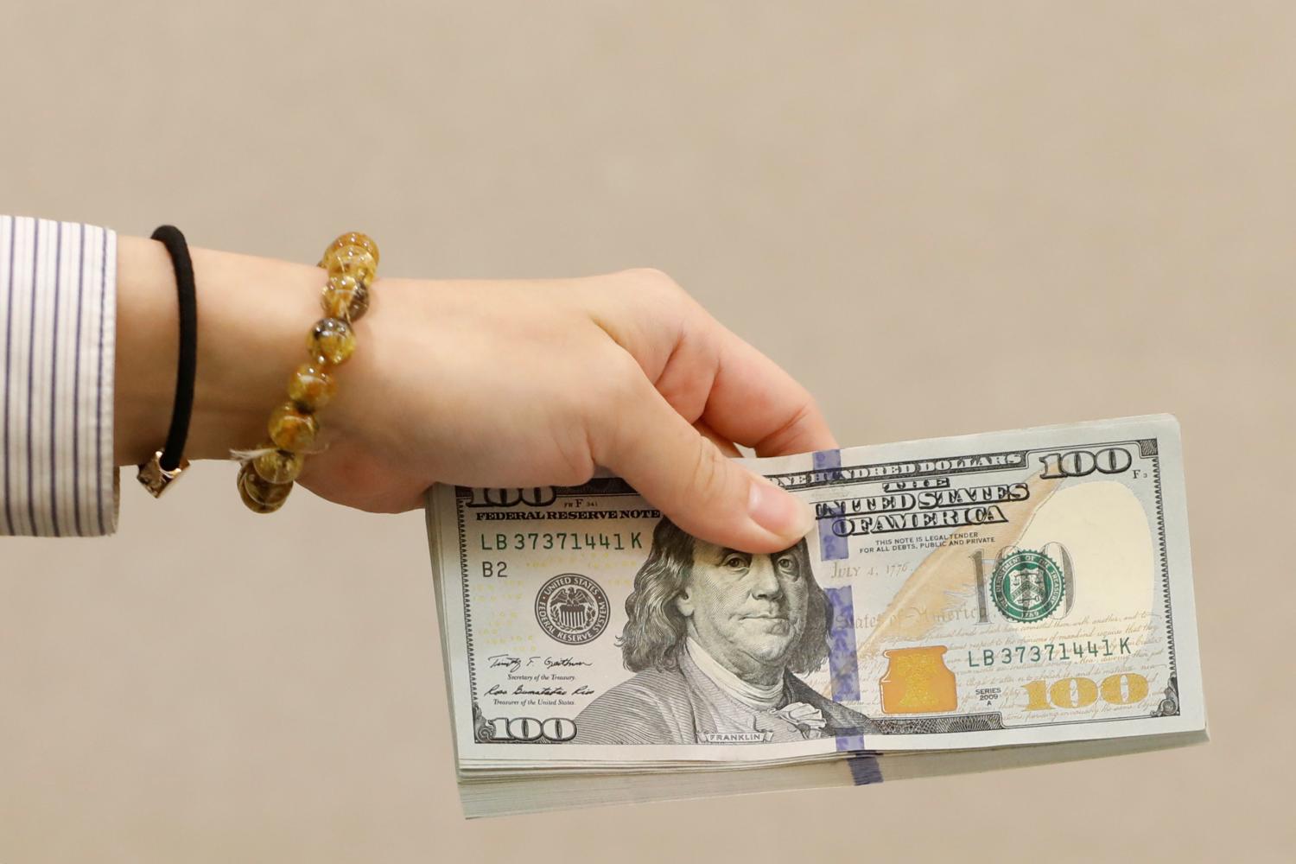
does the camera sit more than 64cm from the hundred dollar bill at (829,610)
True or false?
False.

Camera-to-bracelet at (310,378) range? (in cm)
32.9cm.

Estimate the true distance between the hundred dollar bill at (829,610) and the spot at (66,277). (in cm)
17.3cm.

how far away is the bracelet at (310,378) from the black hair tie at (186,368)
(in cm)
2.4cm.

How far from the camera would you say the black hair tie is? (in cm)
32.7cm.

